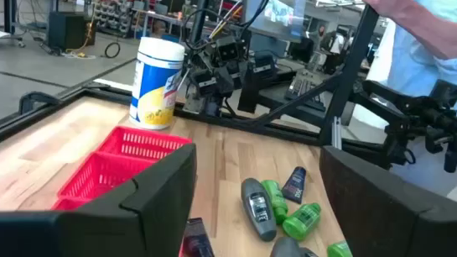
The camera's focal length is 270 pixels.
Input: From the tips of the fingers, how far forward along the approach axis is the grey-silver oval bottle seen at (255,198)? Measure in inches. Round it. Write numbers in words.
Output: eleven inches
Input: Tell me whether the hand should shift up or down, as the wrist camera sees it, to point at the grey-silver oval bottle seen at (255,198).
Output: down
